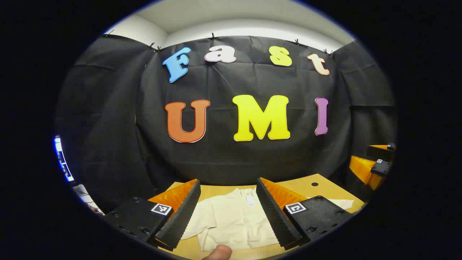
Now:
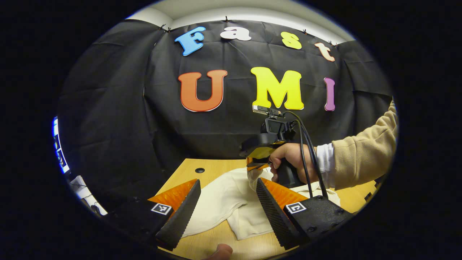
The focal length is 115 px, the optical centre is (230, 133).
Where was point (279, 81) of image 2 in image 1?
[263, 109]
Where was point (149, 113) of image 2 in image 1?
[141, 140]
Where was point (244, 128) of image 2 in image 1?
[227, 158]
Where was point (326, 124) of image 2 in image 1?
[318, 147]
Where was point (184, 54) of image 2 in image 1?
[170, 80]
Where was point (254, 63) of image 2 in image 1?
[236, 91]
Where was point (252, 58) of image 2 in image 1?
[235, 84]
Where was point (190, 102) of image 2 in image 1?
[176, 132]
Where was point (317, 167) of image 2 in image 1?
moved
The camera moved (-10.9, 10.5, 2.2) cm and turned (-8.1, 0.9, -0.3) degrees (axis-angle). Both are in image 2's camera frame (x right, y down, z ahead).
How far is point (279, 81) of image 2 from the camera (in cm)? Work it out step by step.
Same point in image 1: (263, 109)
Lens distortion: too large to triangulate
Depth ≈ 56.2 cm
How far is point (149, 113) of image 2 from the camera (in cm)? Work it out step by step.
Same point in image 1: (141, 140)
Lens distortion: too large to triangulate
Depth ≈ 59.2 cm
